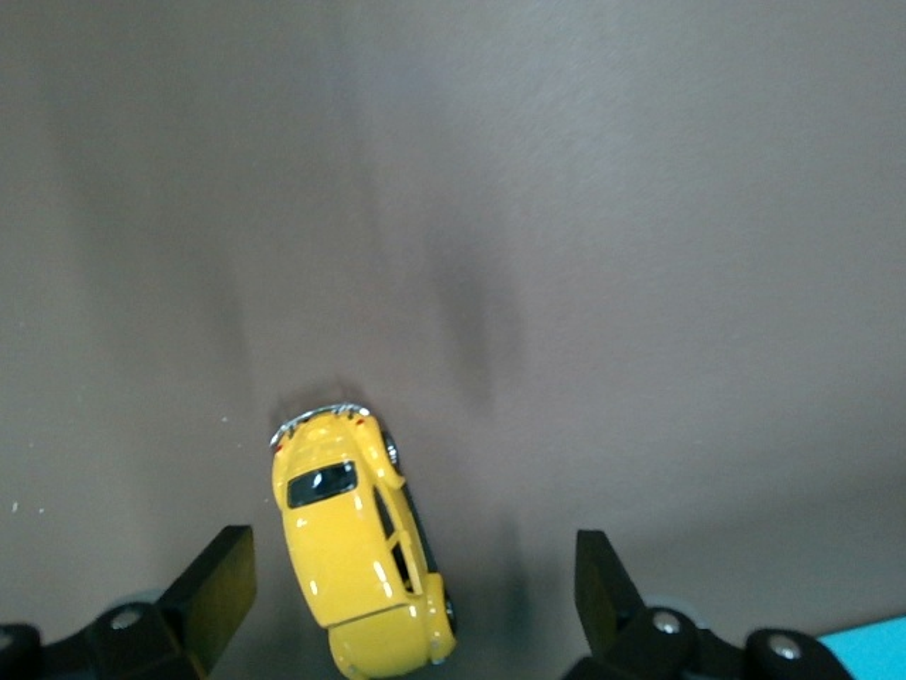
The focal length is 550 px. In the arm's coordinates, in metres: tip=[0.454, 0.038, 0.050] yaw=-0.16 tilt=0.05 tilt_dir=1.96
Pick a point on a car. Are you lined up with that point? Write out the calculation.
Car: at (360, 553)
Where the gripper would land: (432, 479)
Error right in the image ≈ -0.024 m
Error up in the image ≈ -0.016 m
Image right, in the arm's axes = (cos(yaw), sin(yaw)) = (cos(-0.16), sin(-0.16)) = (0.987, -0.159)
Image up, in the arm's axes = (-sin(yaw), cos(yaw)) = (0.159, 0.987)
Move = error right × image right + error up × image up = -0.024 × (0.987, -0.159) + (-0.016) × (0.159, 0.987) = (-0.026, -0.012) m
New position = tip + move = (0.454, 0.038) + (-0.026, -0.012) = (0.428, 0.026) m
Distance to move = √((-0.026)² + (-0.012)²) = 0.029 m
Lined up (within 0.02 m)? 0.029 ≥ 0.02, so no
